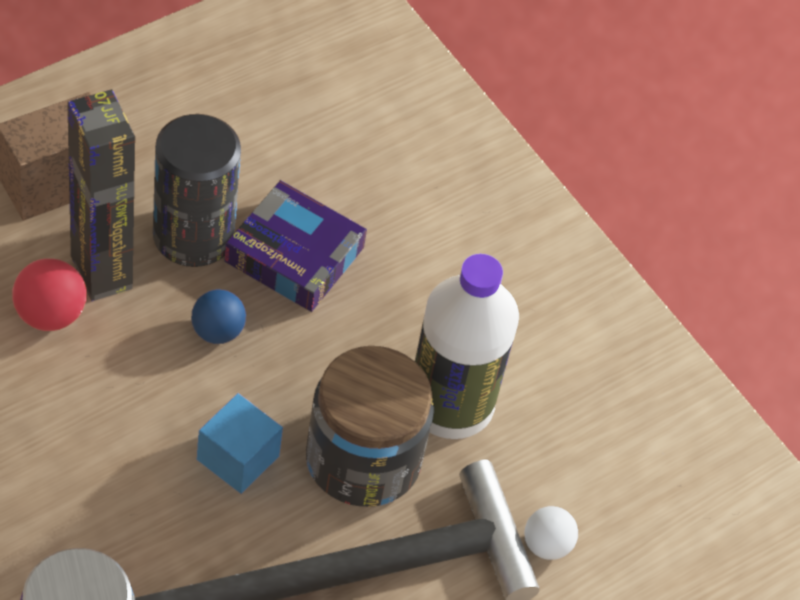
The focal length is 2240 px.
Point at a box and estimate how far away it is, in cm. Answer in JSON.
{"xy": [101, 193], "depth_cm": 166.4}
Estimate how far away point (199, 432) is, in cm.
167.0
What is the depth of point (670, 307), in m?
2.701
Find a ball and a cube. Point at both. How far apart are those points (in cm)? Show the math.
Ball: pixel (49, 294), depth ≈ 171.3 cm
Cube: pixel (239, 443), depth ≈ 166.5 cm
Difference in the image plane ≈ 18.6 cm
Depth difference = 171.3 − 166.5 = 4.8 cm
Distance = √(difference in the image plane² + depth difference²) = √(18.6² + 4.8²) = 19.2 cm
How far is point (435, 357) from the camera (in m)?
1.663
